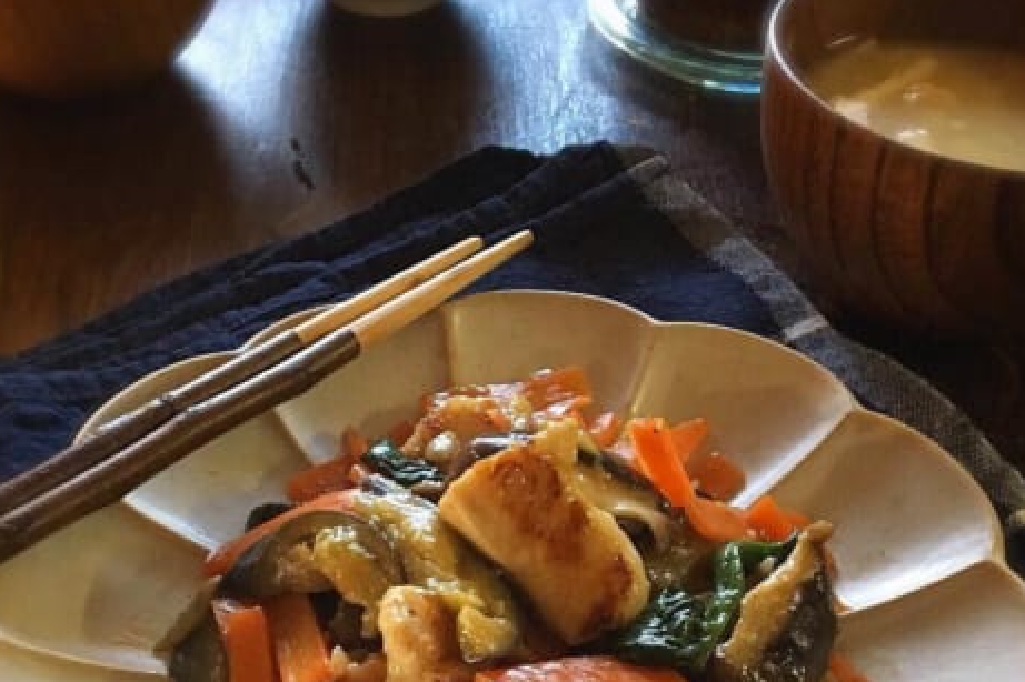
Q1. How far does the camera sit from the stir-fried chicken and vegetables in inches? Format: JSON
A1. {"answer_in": 18.0}

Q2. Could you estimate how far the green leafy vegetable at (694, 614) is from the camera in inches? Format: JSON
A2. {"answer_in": 18.9}

